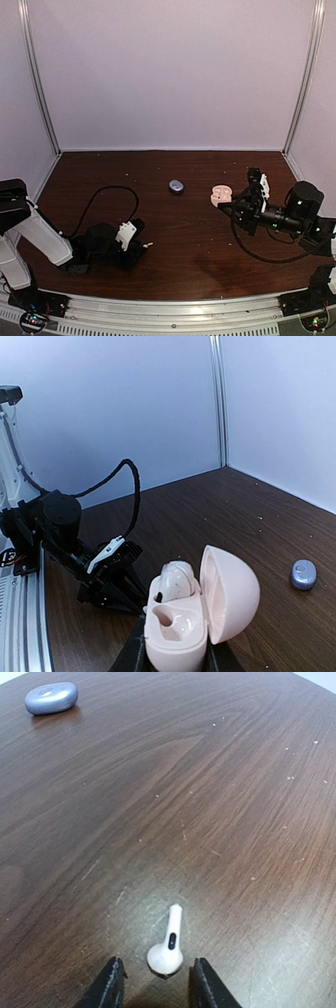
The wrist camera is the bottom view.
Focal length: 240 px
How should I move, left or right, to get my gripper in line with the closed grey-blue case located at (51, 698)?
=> left
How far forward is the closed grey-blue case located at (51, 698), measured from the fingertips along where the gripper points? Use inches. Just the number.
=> 7.3
